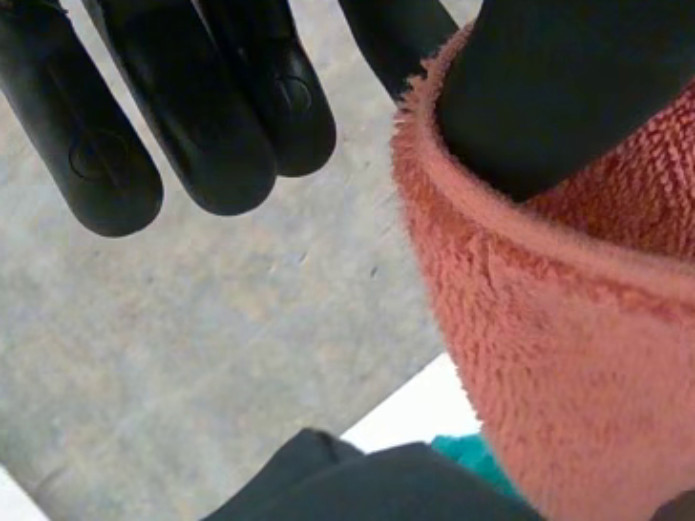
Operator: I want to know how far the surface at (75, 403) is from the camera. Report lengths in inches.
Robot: The camera is 25.7 in from the surface at (75, 403).
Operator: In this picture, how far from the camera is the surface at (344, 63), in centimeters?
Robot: I'd estimate 65.8 cm.
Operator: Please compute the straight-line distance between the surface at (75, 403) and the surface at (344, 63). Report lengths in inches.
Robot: They're about 15.0 in apart.
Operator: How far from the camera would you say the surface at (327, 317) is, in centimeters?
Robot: Its depth is about 68.2 cm.
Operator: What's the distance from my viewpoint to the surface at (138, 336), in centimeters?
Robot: I'd say 65.4 cm.
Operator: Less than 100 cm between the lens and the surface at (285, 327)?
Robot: yep
